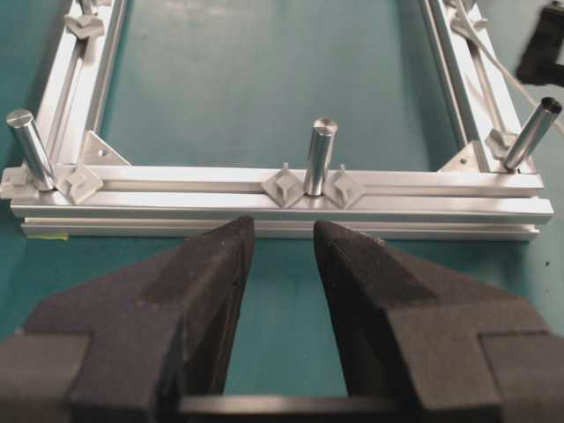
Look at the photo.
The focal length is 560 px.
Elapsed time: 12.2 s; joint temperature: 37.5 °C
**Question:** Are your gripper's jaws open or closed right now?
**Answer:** Slightly open

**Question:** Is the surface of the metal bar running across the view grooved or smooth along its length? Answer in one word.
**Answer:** Grooved

**Question:** Checking: how far is the corner pin at column 530, row 131 from my camera right now (centimetres)?
**Answer:** 31 cm.

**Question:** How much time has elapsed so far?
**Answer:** 12.2 s

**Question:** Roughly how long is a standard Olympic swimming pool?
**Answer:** An Olympic swimming pool is 50 metres long.

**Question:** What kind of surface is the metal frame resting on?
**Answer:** A flat, dark green surface

